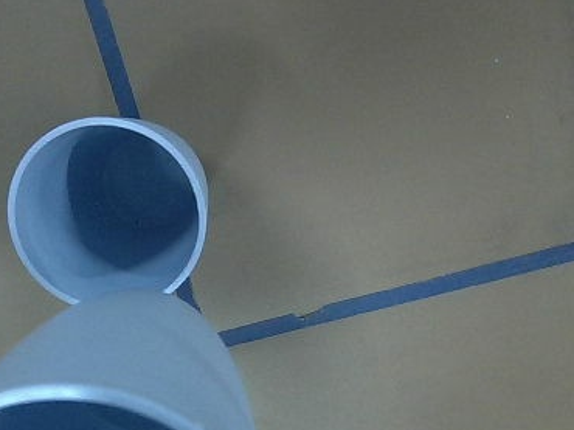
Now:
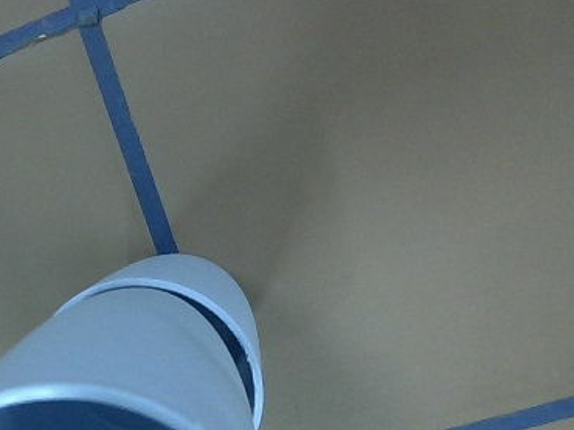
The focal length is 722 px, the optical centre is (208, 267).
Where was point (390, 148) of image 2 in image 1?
[332, 37]
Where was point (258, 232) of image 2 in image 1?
[214, 111]
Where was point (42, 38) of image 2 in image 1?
out of view
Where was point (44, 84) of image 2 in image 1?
out of view
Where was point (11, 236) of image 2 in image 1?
out of view
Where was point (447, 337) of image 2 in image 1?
[376, 211]
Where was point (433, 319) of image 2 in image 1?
[365, 193]
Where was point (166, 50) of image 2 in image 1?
out of view
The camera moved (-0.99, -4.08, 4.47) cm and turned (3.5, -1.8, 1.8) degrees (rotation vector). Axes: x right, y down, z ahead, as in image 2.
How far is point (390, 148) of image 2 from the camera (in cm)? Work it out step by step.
Match in image 1: (332, 37)
Lens distortion: small
With the camera's turn undone = (332, 37) rotated by (-3.5, 1.8, -1.8) degrees = (347, 79)
Parallax in y = 79 − 148 = -69 px
Pixels from centre = 79 − 267 = -188 px
Depth = (focal length × move down − pixels from centre × move ahead) / parallax = (722 × (-4.08) − (-188) × 4.47) / (-69) = (-2945.76 − (-840.36)) / (-69) = -2105.4 / (-69) = 30.5 cm
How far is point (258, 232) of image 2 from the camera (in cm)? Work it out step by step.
Match in image 1: (214, 111)
Lens distortion: small
With the camera's turn undone = (214, 111) rotated by (-3.5, 1.8, -1.8) degrees = (232, 156)
Parallax in y = 156 − 232 = -76 px
Pixels from centre = 156 − 267 = -111 px
Depth = (focal length × move down − pixels from centre × move ahead) / parallax = (722 × (-4.08) − (-111) × 4.47) / (-76) = (-2945.76 − (-496.17)) / (-76) = -2449.59 / (-76) = 32.2 cm
